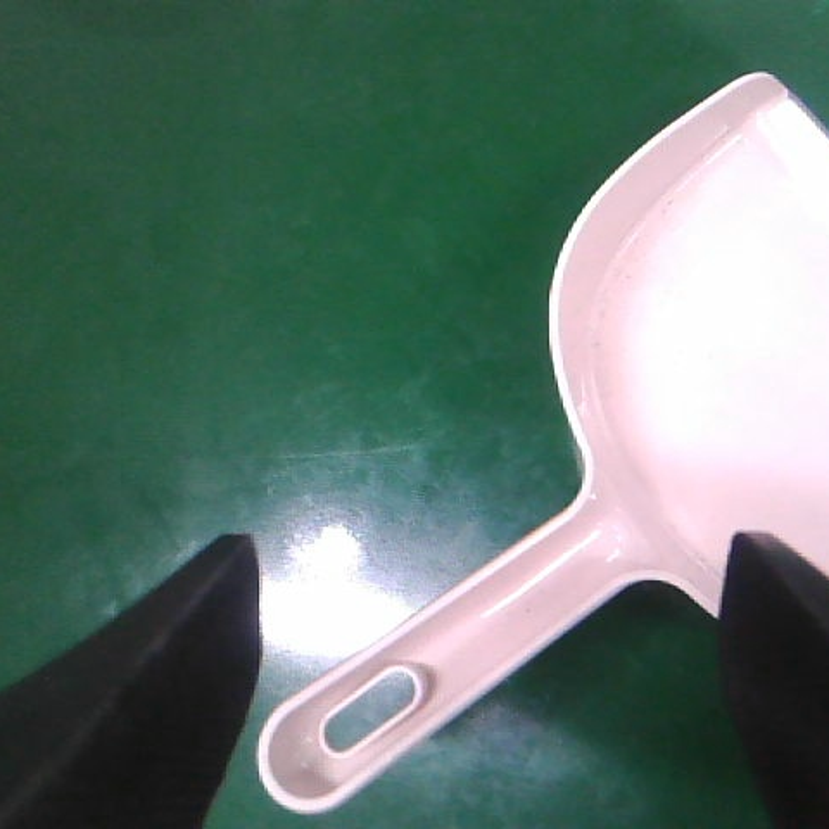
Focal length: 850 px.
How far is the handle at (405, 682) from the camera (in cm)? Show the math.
True size: about 12.4 cm
Opposite edges: (267, 786), (615, 525)
Size in pixels = sqrt((615 - 267)^2 + (786 - 525)^2) = 435 px
Depth = focal length * true size / size in pixels = 850 * 12.4 / 435 = 24.2 cm
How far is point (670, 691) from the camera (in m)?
0.31
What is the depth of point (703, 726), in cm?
31.0
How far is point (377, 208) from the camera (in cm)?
38.4
